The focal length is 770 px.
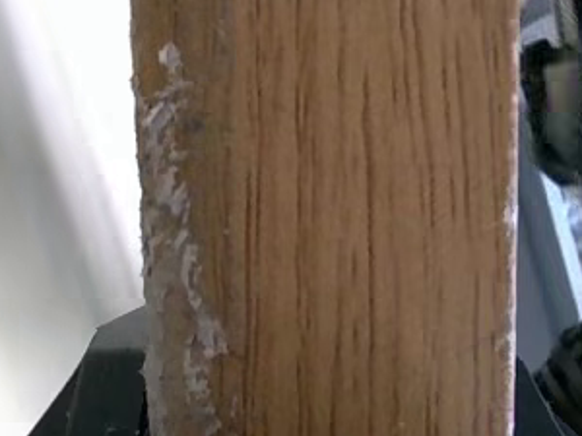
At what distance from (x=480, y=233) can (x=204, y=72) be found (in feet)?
0.08

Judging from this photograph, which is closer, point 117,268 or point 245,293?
point 245,293

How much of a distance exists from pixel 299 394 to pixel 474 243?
0.061 ft

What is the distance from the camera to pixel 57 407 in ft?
0.24

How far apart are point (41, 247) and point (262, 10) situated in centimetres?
20.4

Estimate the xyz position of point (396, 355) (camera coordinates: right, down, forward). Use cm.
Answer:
(0.8, 1.1, 6.2)

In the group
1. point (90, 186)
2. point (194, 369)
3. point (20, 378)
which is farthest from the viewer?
point (90, 186)

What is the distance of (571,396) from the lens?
0.33 metres

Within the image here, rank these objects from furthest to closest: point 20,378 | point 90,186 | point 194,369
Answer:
1. point 90,186
2. point 20,378
3. point 194,369

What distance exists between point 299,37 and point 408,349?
0.087 feet

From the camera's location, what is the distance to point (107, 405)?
0.07 meters

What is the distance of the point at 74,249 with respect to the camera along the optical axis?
27.2 cm

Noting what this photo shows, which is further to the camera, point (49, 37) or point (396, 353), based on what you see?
point (49, 37)

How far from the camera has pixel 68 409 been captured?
7.2cm

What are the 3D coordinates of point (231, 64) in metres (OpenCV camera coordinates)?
(-0.005, -0.012, 0.062)

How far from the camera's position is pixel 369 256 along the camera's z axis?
63 mm

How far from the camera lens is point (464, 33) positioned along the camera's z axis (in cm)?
6.5

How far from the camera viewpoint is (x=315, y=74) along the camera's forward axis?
0.207ft

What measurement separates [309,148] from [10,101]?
22.1 centimetres

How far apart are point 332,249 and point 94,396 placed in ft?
0.10

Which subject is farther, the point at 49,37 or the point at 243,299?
the point at 49,37

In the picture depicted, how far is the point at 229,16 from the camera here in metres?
0.06

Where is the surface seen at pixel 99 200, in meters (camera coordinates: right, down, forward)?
(-0.078, -0.007, 0.307)
